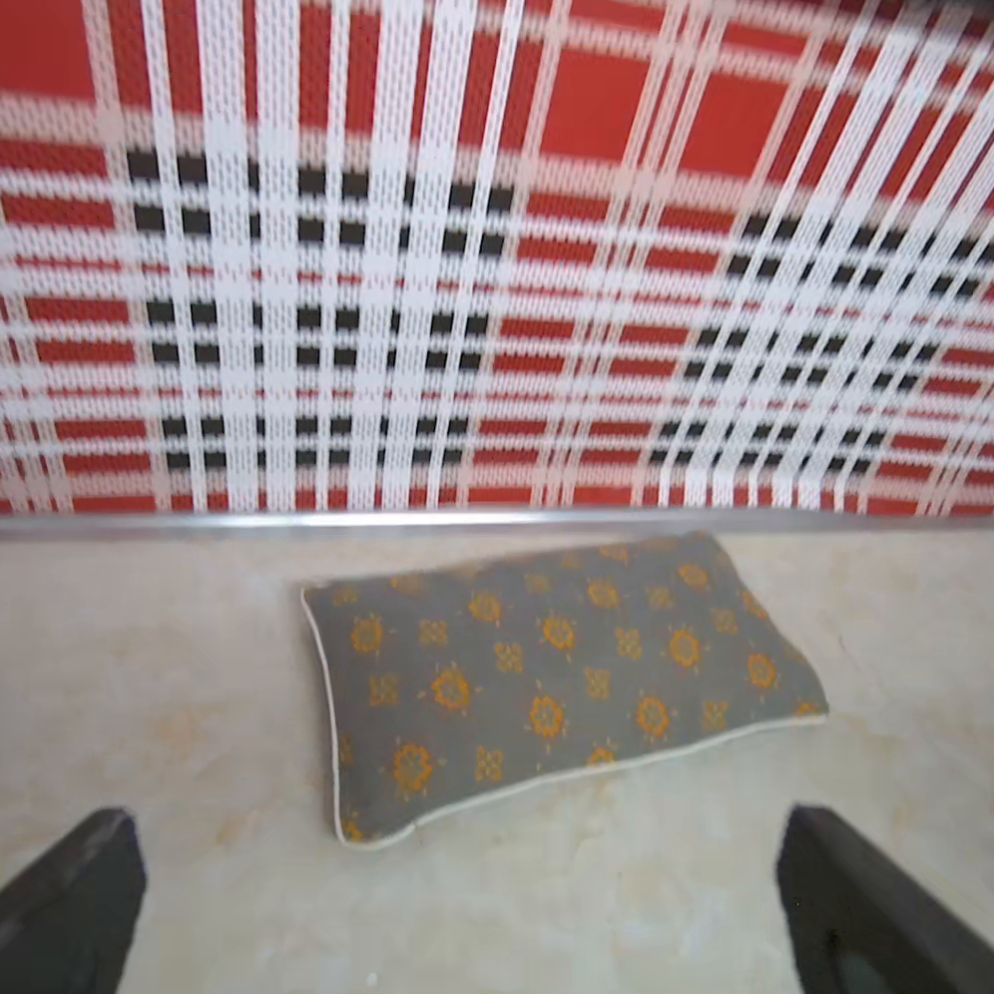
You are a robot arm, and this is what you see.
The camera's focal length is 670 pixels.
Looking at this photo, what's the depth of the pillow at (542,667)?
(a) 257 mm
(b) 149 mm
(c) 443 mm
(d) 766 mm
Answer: c
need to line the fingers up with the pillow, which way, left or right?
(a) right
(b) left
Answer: a
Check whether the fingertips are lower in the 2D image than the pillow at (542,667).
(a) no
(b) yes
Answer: b
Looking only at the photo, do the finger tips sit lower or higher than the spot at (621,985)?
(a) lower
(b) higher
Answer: b
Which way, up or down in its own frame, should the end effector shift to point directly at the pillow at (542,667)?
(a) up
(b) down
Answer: b
